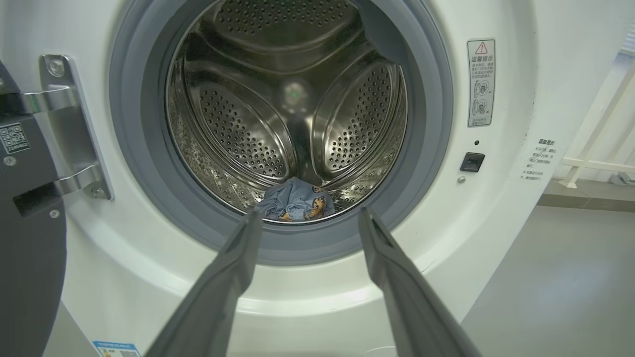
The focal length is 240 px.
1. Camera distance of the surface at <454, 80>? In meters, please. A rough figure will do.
Approximately 0.23 meters.
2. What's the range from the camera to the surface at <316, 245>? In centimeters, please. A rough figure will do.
Its depth is about 31 centimeters.
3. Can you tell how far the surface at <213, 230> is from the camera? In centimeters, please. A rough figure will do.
The depth is 30 centimeters.
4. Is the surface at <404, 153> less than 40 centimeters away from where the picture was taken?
yes
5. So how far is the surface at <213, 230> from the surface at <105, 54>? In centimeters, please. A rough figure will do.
Approximately 21 centimeters.
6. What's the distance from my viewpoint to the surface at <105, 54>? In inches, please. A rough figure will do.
It's 8 inches away.
